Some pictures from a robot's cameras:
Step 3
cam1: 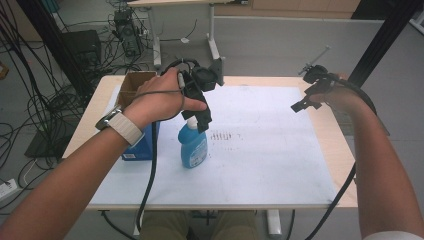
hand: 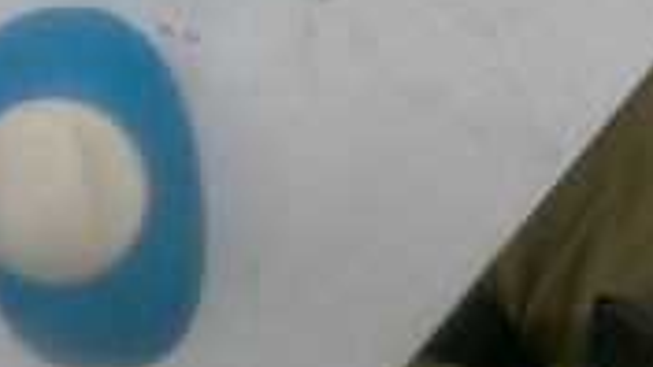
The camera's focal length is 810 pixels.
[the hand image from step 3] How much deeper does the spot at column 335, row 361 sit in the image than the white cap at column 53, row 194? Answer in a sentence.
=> The distance from the camera to the spot at column 335, row 361 exceeds that to the white cap at column 53, row 194 by 21.5 cm.
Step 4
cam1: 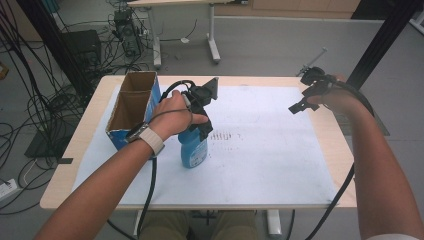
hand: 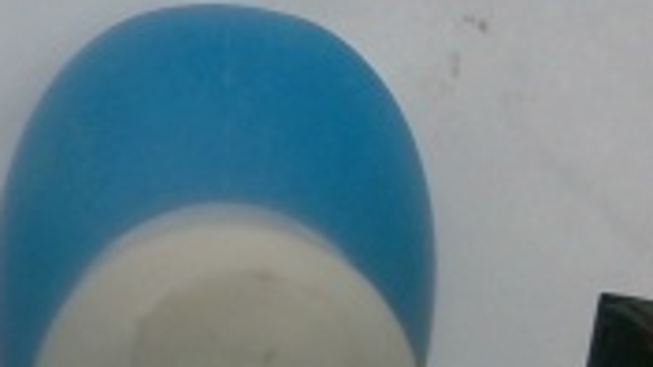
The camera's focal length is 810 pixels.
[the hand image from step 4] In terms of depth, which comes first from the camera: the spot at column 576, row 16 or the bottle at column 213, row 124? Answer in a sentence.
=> In the comparison between the spot at column 576, row 16 and the bottle at column 213, row 124, the closer to the camera is the bottle at column 213, row 124.
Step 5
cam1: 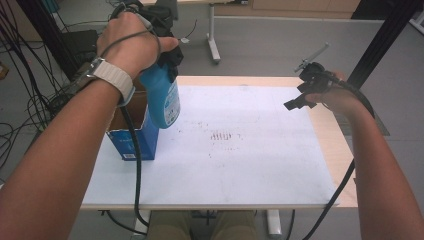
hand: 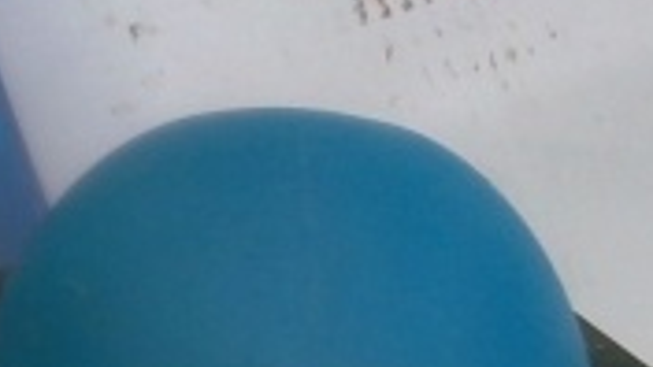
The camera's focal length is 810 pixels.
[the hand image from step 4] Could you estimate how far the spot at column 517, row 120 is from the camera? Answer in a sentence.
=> Measured from the camera, the spot at column 517, row 120 is 26.0 cm away.
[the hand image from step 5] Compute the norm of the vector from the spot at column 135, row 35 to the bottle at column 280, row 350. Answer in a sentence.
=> The spot at column 135, row 35 and the bottle at column 280, row 350 sit about 37.2 cm from each other.
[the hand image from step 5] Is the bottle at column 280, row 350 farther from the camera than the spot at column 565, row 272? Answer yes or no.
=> no
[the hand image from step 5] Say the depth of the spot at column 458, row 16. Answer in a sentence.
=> Measured from the camera, the spot at column 458, row 16 is 44.6 cm away.
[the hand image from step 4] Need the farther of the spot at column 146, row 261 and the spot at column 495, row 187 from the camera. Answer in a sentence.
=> Between the spot at column 146, row 261 and the spot at column 495, row 187, the object deeper in the scene is the spot at column 495, row 187.
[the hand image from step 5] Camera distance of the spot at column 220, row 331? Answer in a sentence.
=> By my estimate, the spot at column 220, row 331 is 6.8 cm from the camera.
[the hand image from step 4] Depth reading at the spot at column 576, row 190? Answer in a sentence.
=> The distance between the lens and the spot at column 576, row 190 is 26.6 cm.
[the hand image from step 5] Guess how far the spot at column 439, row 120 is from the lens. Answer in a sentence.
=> The distance from the camera to the spot at column 439, row 120 is 44.4 cm.
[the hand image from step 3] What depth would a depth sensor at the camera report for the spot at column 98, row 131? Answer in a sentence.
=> The picture puts the spot at column 98, row 131 at a depth of 12.9 cm.
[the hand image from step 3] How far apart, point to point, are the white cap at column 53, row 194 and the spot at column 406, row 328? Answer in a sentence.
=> From the white cap at column 53, row 194 to the spot at column 406, row 328 it is 23.8 cm.
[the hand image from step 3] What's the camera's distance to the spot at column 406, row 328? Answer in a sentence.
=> The distance between the lens and the spot at column 406, row 328 is 34.2 cm.
